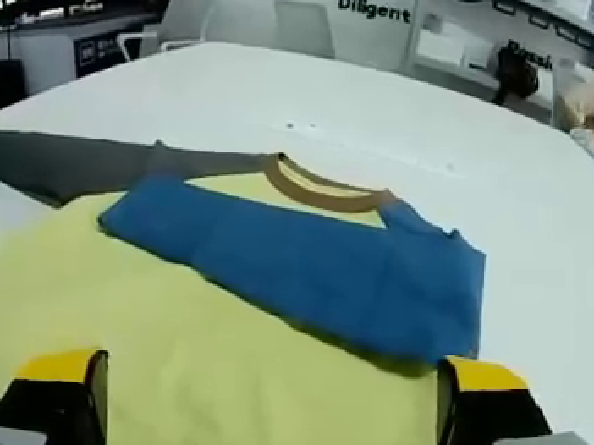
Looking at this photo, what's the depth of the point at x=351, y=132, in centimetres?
48.7 centimetres.
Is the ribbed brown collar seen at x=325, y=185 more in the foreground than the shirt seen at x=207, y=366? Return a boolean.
false
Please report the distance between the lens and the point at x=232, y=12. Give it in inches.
Its depth is about 87.7 inches.
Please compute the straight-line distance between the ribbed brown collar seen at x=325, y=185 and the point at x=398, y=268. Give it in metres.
~0.127 metres
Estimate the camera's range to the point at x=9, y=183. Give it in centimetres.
Estimated at 27.9 centimetres.
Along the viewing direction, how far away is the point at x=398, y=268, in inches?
About 10.1 inches from the camera.
